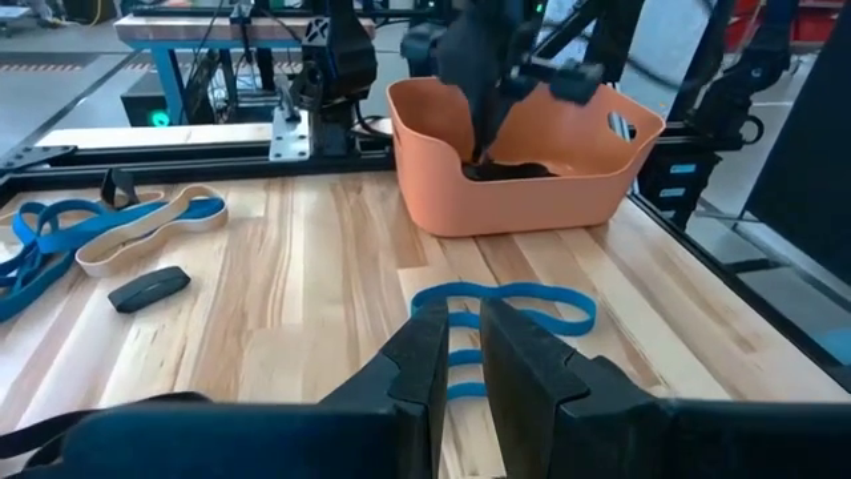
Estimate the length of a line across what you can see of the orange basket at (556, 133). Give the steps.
Real span ~ 24.6 cm
Edge pixels: (396, 157), (645, 157)
Span in the image = 645 - 396 = 249 px
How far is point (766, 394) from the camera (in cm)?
31.9
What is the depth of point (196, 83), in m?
1.770
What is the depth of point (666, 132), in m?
0.682
